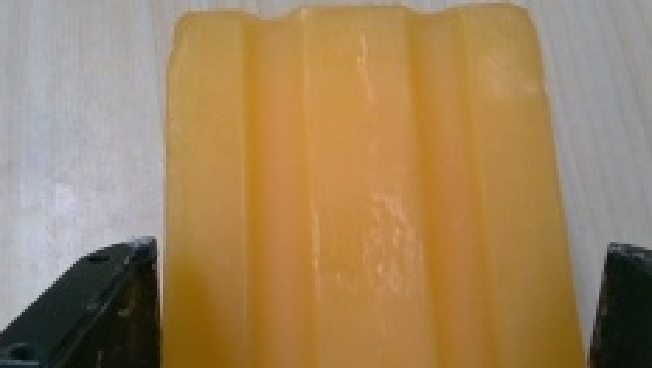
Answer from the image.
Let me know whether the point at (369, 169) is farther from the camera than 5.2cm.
Yes
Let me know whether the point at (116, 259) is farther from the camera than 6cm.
Yes
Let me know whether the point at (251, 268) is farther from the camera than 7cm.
Yes
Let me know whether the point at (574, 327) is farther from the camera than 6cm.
Yes
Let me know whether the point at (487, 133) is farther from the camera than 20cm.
No
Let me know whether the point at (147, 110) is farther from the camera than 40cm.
No
